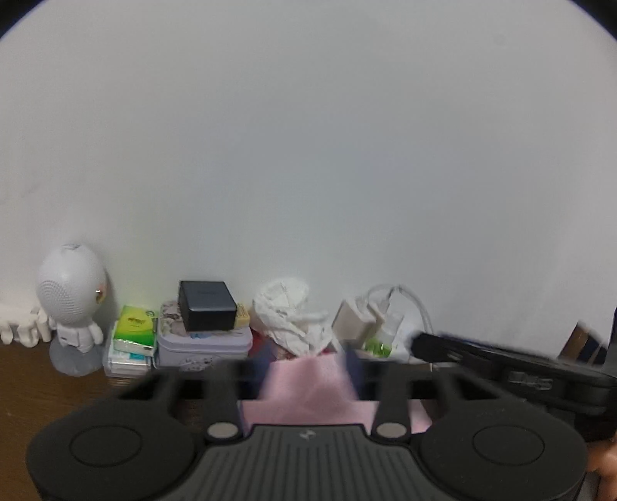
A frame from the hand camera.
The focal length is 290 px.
Query: Which is nearer in depth, point [481, 271] or point [444, 341]?
Result: Point [444, 341] is closer.
Query: I want the one farther from the camera, point [300, 296] or point [152, 411].
Result: Point [300, 296] is the more distant one.
Query: In this picture, how far from the camera is point [407, 281]? Roughly is fine.
Result: The camera is 45 centimetres from point [407, 281].
Query: Determine the distance from point [250, 200] to point [407, 281]. Roughly is fine.
Result: Around 29 centimetres, point to point.
Query: Estimate how far from the lens point [250, 200] is. Roughly is fine.
Result: 30 centimetres from the camera.
Query: What's the distance to point [226, 163] from the camera position? Roughly is fine.
Result: 27 centimetres, roughly.
Query: Using depth, how far is point [481, 271] from point [152, 411]? Roughly is fine.
Result: Around 62 centimetres, point to point.
Query: Distance from point [444, 341] to point [300, 296]? Roughly is fine.
Result: Around 21 centimetres.
